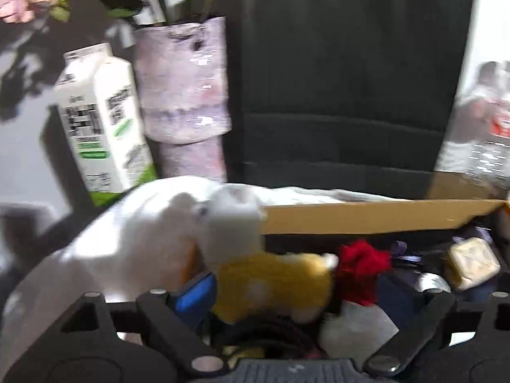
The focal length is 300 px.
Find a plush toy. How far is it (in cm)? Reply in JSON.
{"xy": [292, 285], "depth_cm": 23.1}
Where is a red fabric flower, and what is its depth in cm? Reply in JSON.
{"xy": [361, 263], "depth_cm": 25.5}
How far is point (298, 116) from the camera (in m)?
0.346
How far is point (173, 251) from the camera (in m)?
0.291
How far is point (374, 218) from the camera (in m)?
0.286
